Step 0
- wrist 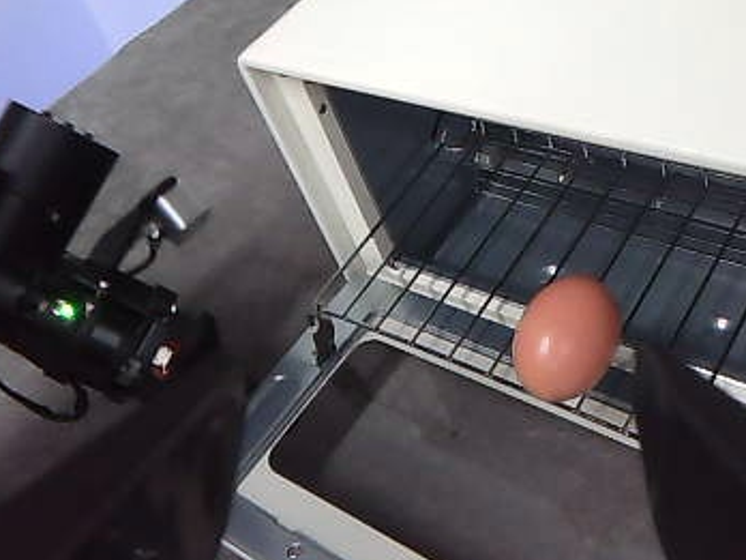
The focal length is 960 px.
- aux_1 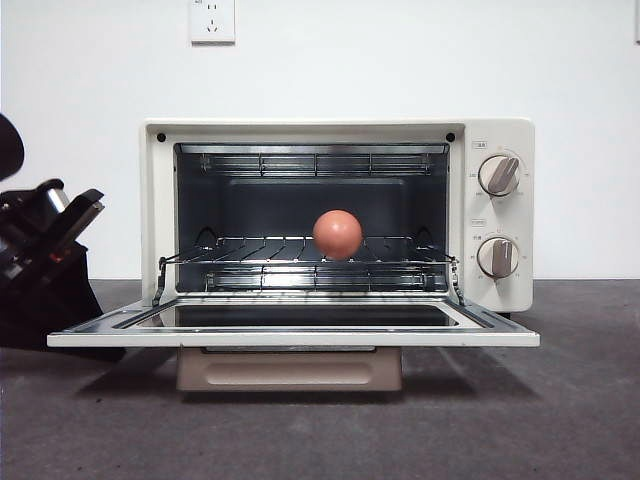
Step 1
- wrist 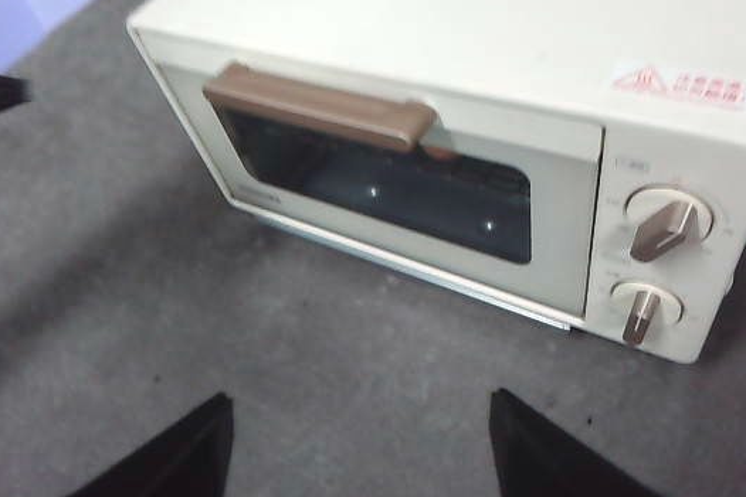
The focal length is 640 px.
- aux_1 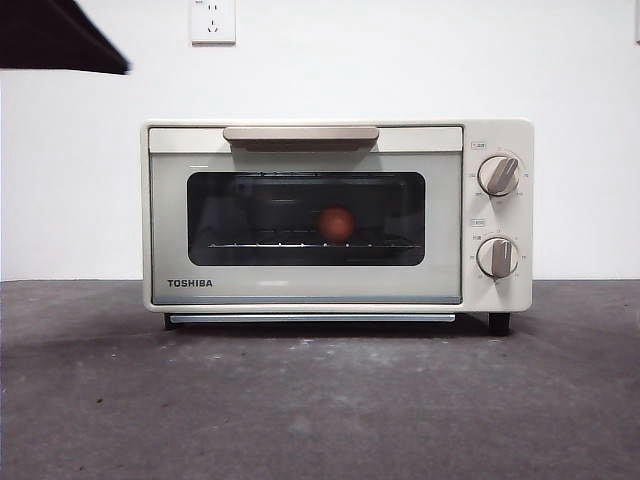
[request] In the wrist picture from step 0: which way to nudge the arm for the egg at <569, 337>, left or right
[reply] right
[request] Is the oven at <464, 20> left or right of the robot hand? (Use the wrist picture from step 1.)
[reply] right
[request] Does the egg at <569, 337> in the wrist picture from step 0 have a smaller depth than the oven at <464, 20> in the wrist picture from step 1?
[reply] No
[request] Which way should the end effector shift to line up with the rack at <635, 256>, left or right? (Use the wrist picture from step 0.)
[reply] right
